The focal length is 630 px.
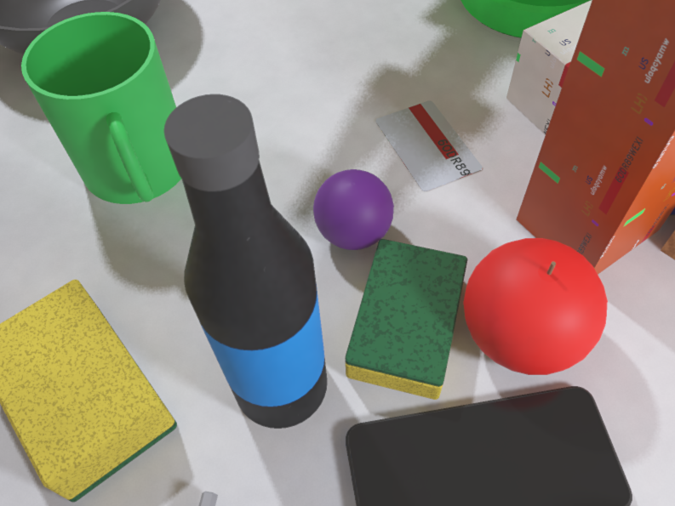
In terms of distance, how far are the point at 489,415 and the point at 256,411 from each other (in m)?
0.14

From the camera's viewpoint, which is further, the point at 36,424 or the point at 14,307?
the point at 14,307

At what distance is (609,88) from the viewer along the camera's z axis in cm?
33.4

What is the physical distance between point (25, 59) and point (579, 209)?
0.38 m

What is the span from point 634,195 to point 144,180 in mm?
306

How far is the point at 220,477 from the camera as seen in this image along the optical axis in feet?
1.23

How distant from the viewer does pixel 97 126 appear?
421 millimetres

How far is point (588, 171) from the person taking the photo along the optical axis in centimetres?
38.0

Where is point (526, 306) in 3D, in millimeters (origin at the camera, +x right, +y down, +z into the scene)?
(105, 30, 351)

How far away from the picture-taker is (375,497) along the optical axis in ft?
1.18

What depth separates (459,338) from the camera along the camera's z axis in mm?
420

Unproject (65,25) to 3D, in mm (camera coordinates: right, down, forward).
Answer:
(-191, -160, 445)

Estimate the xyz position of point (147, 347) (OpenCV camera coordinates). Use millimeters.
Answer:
(-127, 63, 423)

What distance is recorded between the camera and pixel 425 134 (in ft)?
1.71

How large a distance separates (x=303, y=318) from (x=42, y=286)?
0.824 feet

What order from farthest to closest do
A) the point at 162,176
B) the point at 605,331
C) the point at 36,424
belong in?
the point at 162,176
the point at 605,331
the point at 36,424

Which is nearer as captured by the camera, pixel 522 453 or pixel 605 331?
pixel 522 453

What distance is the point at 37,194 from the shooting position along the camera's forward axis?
1.637 ft

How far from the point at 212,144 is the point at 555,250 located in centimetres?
23.4

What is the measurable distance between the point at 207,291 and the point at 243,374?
71 mm

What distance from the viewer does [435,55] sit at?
0.57 m

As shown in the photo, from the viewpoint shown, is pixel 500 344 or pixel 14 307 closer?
pixel 500 344

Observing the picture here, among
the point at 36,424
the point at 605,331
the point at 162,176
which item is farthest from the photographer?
the point at 162,176
